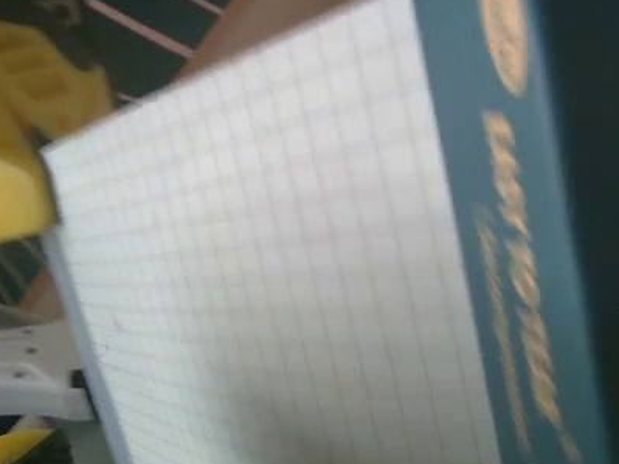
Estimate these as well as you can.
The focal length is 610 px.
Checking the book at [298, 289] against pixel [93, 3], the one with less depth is the book at [298, 289].
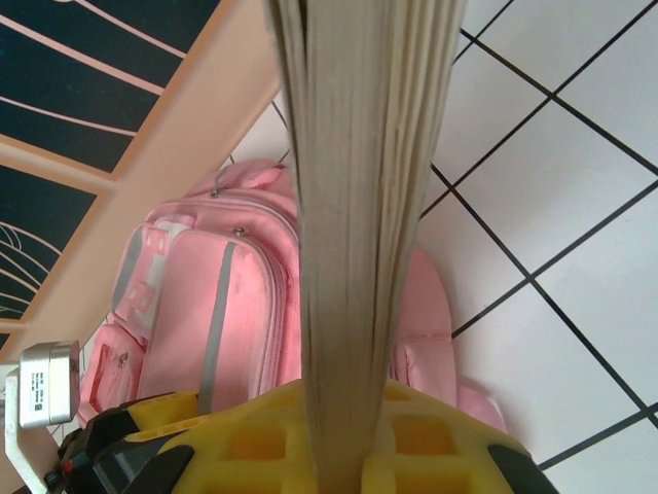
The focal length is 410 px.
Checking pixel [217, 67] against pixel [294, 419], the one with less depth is pixel [294, 419].
